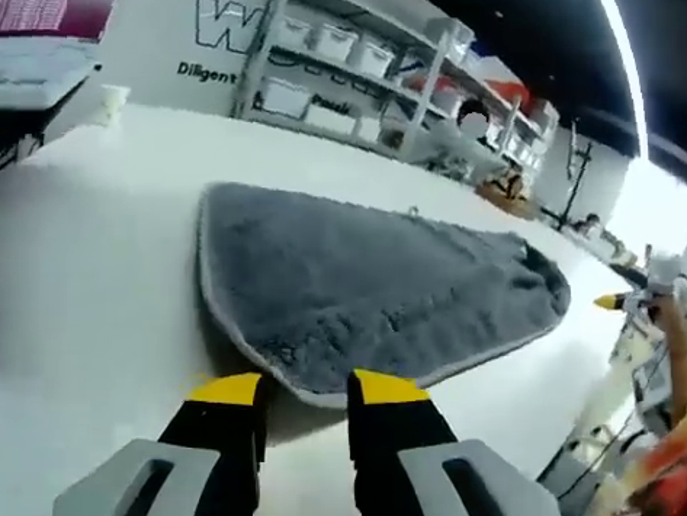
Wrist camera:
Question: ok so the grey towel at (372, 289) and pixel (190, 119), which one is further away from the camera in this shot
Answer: pixel (190, 119)

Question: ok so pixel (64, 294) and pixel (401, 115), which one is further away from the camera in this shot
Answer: pixel (401, 115)

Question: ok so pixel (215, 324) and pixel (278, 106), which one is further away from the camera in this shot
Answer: pixel (278, 106)

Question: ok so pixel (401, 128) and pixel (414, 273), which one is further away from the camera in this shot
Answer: pixel (401, 128)

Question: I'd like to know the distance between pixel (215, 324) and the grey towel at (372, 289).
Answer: around 13.0 cm

